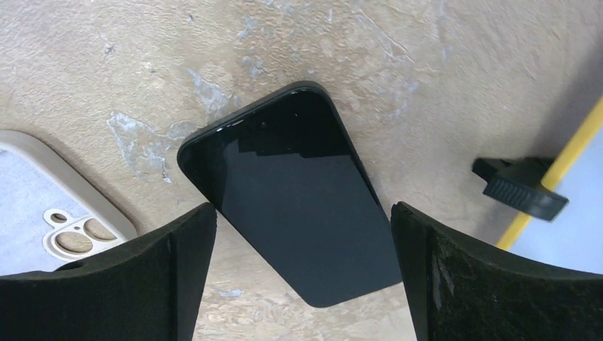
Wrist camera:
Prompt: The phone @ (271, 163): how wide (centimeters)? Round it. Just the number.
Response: 7

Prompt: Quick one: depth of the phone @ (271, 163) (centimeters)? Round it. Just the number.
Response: 14

